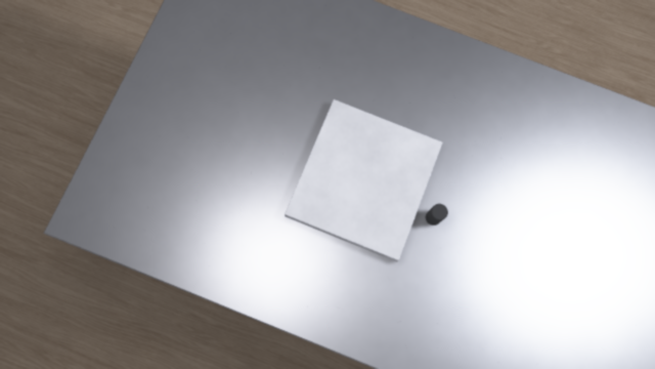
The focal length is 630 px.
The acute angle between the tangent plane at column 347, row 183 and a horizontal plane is 0 degrees.
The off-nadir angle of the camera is 14 degrees.
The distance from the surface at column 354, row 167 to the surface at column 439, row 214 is 16.3 centimetres.
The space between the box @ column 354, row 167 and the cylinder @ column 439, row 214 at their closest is 1.8 centimetres.
